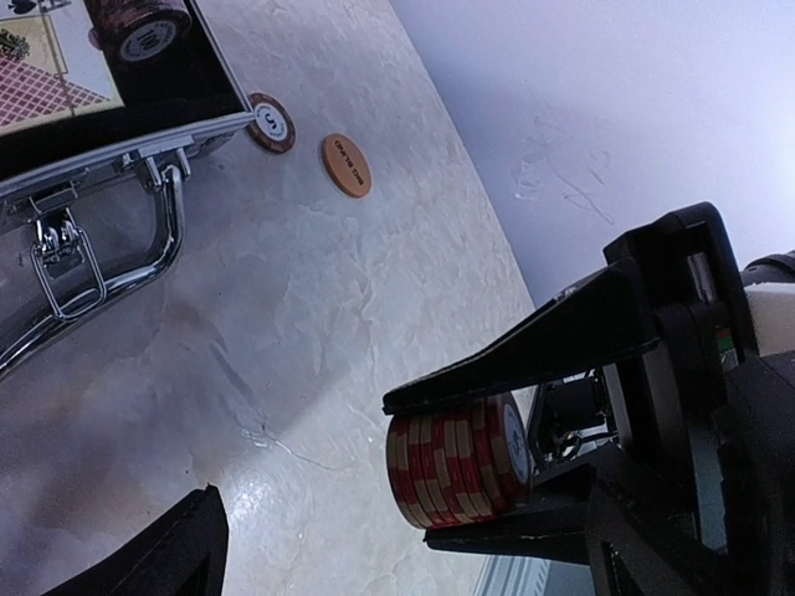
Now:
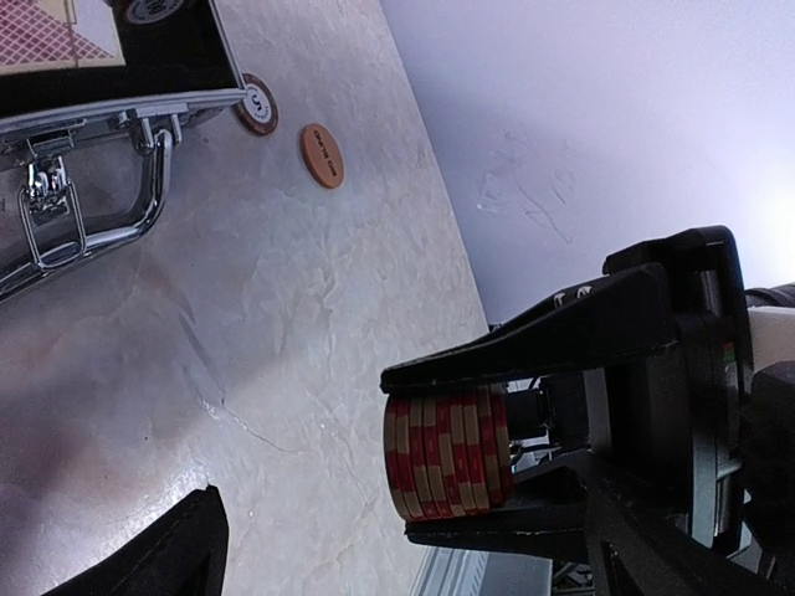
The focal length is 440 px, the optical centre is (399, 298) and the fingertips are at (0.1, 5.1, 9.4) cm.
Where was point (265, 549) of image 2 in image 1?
[317, 568]
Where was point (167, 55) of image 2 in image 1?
[166, 89]
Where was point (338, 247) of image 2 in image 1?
[373, 256]
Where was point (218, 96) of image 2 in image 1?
[223, 122]
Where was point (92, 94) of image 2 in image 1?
[91, 142]
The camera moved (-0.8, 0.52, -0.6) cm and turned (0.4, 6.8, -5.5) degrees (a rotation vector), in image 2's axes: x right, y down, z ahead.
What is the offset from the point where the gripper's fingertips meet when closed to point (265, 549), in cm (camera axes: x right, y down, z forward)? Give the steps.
Match in image 1: (317, 568)
Lens distortion: too large to triangulate
Depth by eye ≈ 16.4 cm
Right of the camera ≈ -5.8 cm
Down from the camera ≈ 10.9 cm
From the fingertips = (right, down, depth) − fingertips = (-5.8, 10.9, 16.4) − (0.1, 5.1, 9.4) = (-5.9, 5.8, 7.0) cm
Between the fingers? no
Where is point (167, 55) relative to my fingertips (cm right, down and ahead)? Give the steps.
Match in image 1: (166, 89)
Lens distortion: too large to triangulate
Depth by eye ≈ 13.4 cm
Right of the camera ≈ -8.9 cm
Down from the camera ≈ -9.3 cm
From the fingertips = (right, down, depth) − fingertips = (-8.9, -9.3, 13.4) − (0.1, 5.1, 9.4) = (-9.0, -14.4, 4.0) cm
Between the fingers? no
